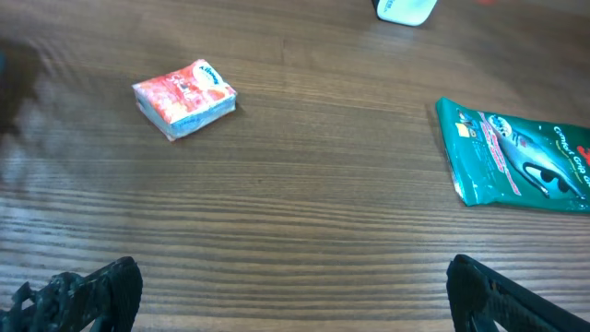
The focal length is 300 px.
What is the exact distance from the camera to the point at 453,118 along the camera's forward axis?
0.353 m

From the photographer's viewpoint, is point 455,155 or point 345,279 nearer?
point 345,279

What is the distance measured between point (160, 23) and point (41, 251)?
0.841 ft

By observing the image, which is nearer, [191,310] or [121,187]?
[191,310]

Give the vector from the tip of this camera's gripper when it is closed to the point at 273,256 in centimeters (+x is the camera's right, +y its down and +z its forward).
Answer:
(-1.7, 3.6, 13.6)

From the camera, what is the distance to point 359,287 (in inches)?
9.32

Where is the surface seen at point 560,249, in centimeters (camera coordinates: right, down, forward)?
(27.7, 8.7, 31.1)

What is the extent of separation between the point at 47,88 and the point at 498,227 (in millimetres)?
445

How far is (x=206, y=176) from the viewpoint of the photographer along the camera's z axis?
25.1cm

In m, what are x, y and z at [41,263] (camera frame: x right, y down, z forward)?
(-0.165, 0.062, 0.191)

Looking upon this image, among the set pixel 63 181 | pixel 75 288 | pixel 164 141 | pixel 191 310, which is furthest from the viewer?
pixel 164 141

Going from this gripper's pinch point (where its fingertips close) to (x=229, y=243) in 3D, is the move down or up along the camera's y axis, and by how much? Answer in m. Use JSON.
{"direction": "down", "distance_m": 0.024}

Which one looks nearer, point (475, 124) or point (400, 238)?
point (400, 238)

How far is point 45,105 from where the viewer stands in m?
0.247

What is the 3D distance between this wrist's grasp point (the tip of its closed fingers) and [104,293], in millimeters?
52

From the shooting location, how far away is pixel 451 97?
15.78 inches

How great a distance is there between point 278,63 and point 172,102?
147 mm

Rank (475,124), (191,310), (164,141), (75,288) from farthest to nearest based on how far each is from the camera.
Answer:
(475,124) > (164,141) > (191,310) > (75,288)

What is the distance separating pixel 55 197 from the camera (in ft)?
0.699

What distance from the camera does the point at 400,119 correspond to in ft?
1.153

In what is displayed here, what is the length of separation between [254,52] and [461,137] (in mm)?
257

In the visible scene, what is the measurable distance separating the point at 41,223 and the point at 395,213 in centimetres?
27.9

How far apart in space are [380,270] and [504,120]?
0.909 feet

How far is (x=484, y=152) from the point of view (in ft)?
1.102

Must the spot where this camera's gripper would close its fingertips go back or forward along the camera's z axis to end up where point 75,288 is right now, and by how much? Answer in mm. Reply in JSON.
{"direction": "back", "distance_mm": 24}

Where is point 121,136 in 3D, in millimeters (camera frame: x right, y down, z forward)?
(-147, -25, 250)

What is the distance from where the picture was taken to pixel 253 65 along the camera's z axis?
1.098 feet
